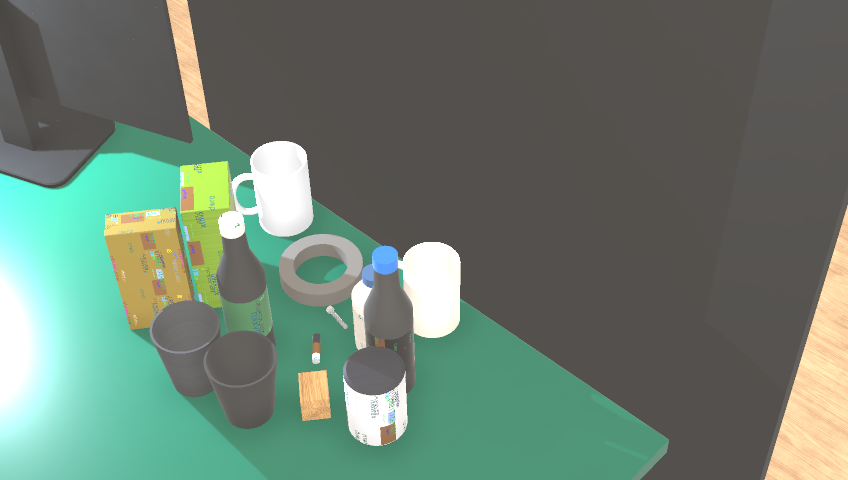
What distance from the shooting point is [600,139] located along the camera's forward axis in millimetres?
1842

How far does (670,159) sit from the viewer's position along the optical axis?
176.1cm

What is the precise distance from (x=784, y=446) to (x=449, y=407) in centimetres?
112.6

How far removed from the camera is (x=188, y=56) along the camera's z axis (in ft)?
11.168

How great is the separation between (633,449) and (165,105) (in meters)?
0.797

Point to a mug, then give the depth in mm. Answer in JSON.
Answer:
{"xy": [432, 296], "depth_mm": 1624}

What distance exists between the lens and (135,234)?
1580 mm

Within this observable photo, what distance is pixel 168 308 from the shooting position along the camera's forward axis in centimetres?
159.2

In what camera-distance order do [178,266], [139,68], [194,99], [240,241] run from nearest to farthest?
[240,241] → [178,266] → [139,68] → [194,99]

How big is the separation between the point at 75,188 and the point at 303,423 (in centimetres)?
57.4

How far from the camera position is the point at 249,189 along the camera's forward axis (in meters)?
1.892

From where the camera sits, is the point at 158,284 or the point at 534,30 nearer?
the point at 158,284

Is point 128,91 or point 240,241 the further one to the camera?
point 128,91

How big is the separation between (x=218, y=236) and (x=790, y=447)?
53.53 inches

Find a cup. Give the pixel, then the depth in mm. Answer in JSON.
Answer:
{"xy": [243, 367], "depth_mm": 1598}

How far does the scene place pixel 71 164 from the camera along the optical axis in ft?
6.312

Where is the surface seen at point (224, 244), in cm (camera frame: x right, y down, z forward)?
(-24.0, 0.5, 153.0)

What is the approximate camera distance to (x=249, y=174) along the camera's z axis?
5.808 feet

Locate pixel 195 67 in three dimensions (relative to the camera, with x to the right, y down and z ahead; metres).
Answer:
(-0.606, -0.458, 3.370)
